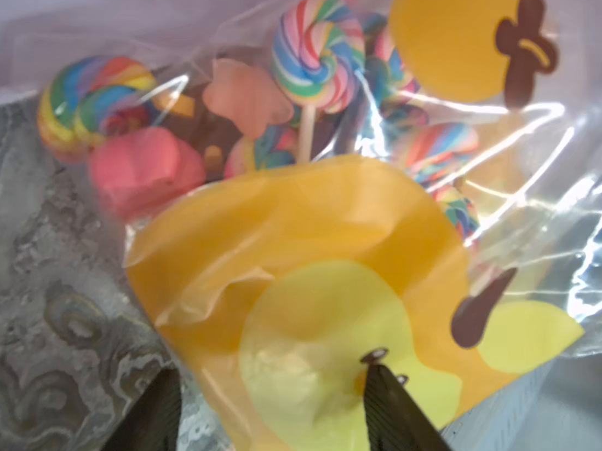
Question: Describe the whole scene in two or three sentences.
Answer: A clear plastic bag with yellow and orange cartoon-style printing holds colorful swirled lollipop-shaped pieces and some pink and peach pieces. Two dark gripper tips are at the bottom edge of the view, close to the bag. A grey, patterned, shiny surface is visible on the left.

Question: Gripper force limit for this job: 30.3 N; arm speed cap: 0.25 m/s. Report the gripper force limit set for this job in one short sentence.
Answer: The gripper force limit is 30.3 N.

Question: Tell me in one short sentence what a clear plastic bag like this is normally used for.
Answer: It is normally used to hold and package small items while keeping them visible.

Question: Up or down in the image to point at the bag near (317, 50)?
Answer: Up.

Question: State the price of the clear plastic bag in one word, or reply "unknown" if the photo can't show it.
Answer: Unknown

